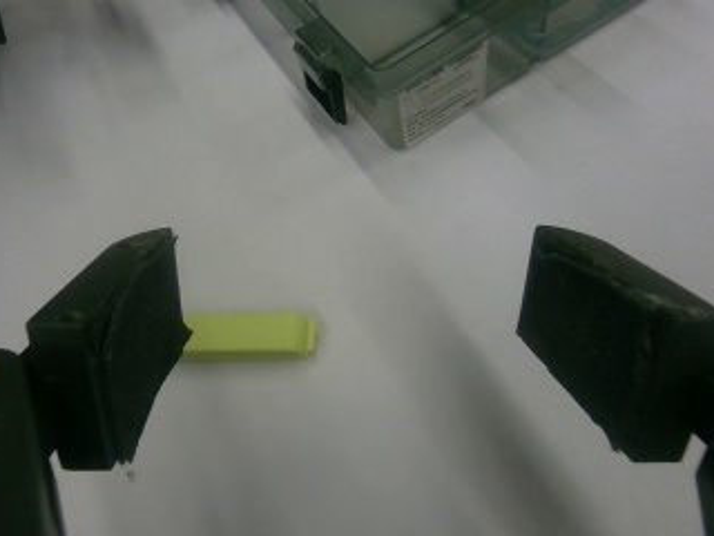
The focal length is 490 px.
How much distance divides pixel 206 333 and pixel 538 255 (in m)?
0.10

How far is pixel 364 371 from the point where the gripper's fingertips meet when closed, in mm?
45

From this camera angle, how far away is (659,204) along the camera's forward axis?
0.521 ft

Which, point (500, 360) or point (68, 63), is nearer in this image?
point (500, 360)

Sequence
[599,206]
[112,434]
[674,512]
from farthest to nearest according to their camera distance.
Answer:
1. [599,206]
2. [674,512]
3. [112,434]

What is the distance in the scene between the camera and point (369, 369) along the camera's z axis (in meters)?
0.15

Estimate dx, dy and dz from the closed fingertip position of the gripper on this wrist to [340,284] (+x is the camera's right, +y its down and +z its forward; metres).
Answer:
(-0.005, -0.001, 0.052)

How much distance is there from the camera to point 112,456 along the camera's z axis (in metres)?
0.07

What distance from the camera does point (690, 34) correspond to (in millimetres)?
186

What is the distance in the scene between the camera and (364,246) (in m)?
0.17

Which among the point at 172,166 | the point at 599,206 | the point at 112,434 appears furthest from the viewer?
the point at 172,166

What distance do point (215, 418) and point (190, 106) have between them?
14.6cm

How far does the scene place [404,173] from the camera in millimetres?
180

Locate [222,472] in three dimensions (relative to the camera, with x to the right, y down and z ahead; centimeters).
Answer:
(-4.1, 6.2, 14.4)

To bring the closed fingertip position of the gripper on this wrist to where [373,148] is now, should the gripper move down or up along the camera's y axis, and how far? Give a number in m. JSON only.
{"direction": "up", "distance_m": 0.053}

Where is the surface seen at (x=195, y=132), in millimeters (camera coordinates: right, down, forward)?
(-73, -61, 213)

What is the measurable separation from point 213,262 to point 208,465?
0.236 feet

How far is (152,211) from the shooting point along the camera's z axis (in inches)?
7.76

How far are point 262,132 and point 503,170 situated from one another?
99 millimetres

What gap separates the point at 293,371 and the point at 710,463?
0.355ft

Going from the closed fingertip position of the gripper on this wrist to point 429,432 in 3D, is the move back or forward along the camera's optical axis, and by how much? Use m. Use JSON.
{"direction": "forward", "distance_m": 0.026}

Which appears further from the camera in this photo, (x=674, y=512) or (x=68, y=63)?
(x=68, y=63)

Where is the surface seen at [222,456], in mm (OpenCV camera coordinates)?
(-42, 58, 146)

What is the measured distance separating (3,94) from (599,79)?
0.30 metres

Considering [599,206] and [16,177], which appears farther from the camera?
[16,177]

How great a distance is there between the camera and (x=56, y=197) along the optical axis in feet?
0.70

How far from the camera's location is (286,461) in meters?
0.14
